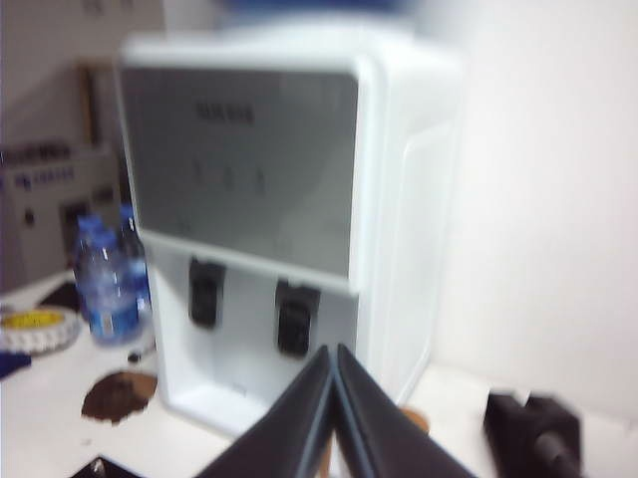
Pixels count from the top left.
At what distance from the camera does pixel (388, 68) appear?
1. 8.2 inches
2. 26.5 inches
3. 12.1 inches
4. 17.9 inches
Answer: 3.
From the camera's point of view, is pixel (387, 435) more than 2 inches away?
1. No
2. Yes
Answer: 2.
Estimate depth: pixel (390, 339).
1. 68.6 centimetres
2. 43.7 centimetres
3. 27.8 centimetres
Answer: 2.
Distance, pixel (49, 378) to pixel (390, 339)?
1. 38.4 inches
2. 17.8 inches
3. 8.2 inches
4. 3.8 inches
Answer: 2.
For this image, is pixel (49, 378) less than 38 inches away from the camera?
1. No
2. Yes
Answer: 2.
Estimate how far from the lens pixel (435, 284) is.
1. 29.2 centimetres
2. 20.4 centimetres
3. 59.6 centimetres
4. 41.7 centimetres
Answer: 3.
